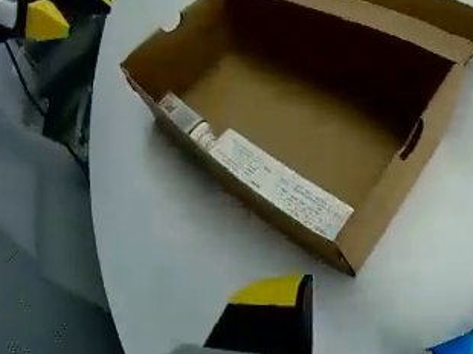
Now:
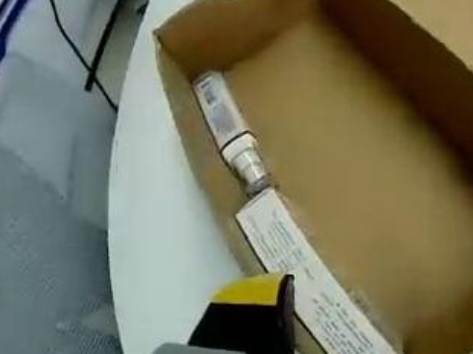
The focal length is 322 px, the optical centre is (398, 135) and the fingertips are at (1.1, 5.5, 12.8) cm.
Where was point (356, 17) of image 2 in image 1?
[269, 29]
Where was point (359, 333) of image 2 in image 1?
[315, 198]
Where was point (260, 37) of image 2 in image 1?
[198, 64]
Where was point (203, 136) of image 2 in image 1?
[172, 128]
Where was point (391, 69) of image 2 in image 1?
[299, 57]
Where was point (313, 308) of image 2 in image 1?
[277, 192]
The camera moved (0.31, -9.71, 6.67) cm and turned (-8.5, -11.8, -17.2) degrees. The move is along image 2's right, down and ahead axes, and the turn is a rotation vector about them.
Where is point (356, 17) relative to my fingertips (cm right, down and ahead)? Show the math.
Match in image 1: (269, 29)
Lens distortion: too large to triangulate
Depth ≈ 24.9 cm
Right of the camera ≈ -3.4 cm
Down from the camera ≈ -9.6 cm
From the fingertips = (right, down, depth) - fingertips = (-3.4, -9.6, 24.9) - (1.1, 5.5, 12.8) = (-4.5, -15.1, 12.1) cm
Would closing now pinch that exact spot? no
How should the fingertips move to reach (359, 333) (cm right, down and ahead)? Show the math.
Match in image 1: (315, 198)
Lens distortion: too large to triangulate
Depth ≈ 13.4 cm
Right of the camera ≈ -1.9 cm
Down from the camera ≈ 9.6 cm
From the fingertips = (right, down, depth) - fingertips = (-1.9, 9.6, 13.4) - (1.1, 5.5, 12.8) = (-3.0, 4.1, 0.6) cm
Would closing now pinch that exact spot? no
